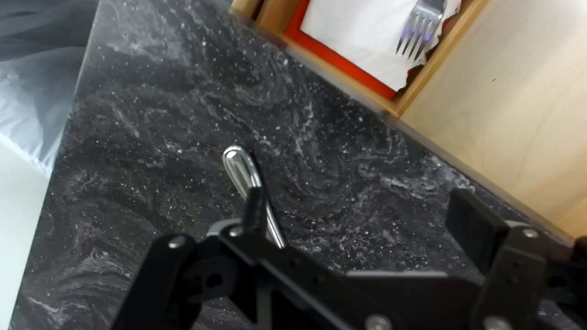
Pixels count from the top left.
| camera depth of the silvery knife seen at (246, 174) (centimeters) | 23.8 |
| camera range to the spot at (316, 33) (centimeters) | 32.9 |
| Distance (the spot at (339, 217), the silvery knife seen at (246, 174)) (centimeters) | 7.3 |
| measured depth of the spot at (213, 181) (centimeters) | 25.4 |
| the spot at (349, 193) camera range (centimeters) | 22.9 |
